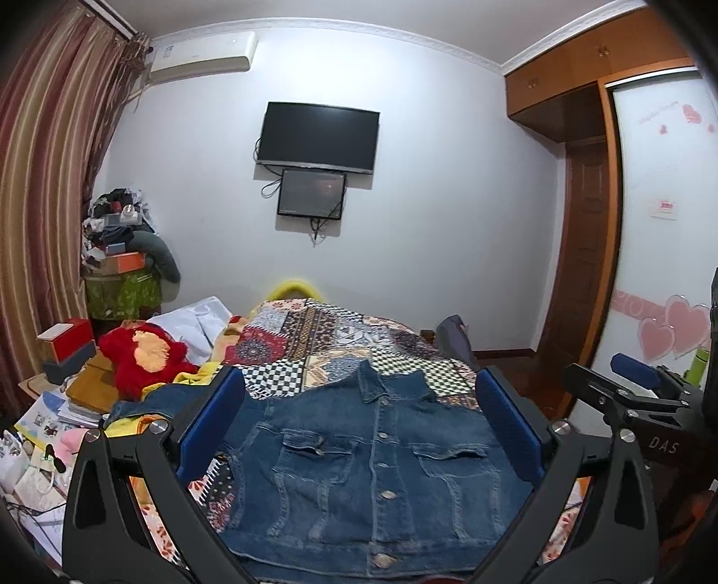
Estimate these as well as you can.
Between the spot at (264, 288) and the spot at (322, 518), the one that comes first in depth is the spot at (322, 518).
Between the spot at (208, 326) and the spot at (478, 239), the one that lies farther from the camera is the spot at (478, 239).
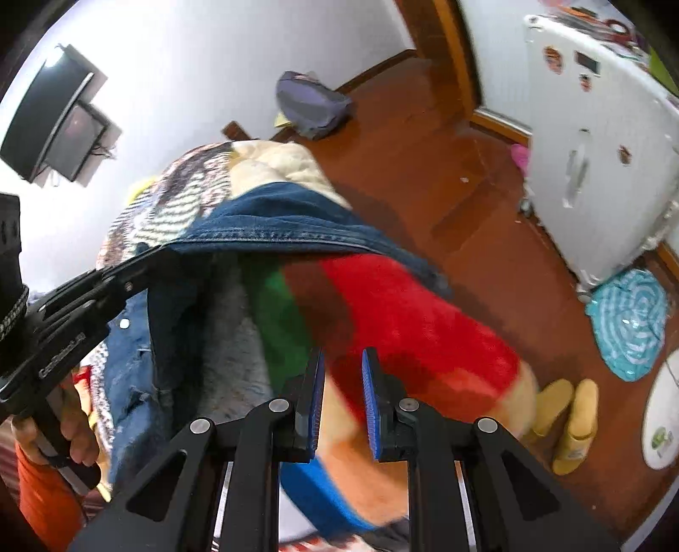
Between the spot at (258, 371) and the spot at (293, 405), the one that comes first in depth is the spot at (293, 405).
Between the spot at (458, 452) and the spot at (288, 277), the one that lies farther from the camera is the spot at (288, 277).
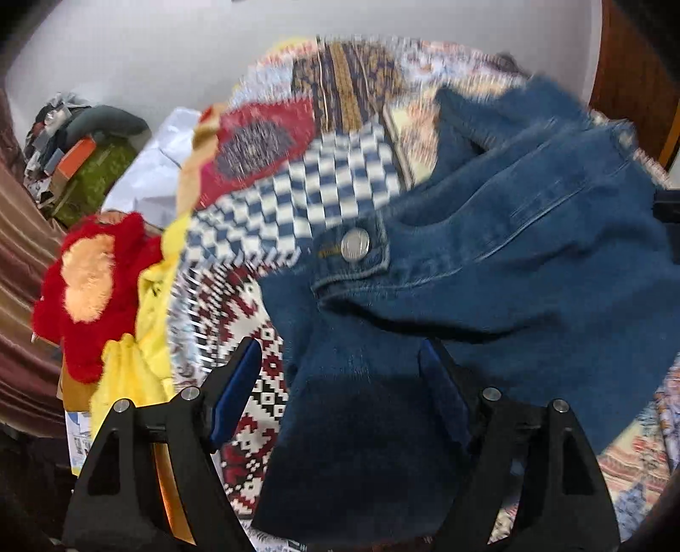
Between the spot at (372, 108) and the spot at (166, 199), the one that comes first in depth is the spot at (372, 108).
Between the spot at (440, 194) and the spot at (225, 65), the one that lies farther from the camera is the spot at (225, 65).
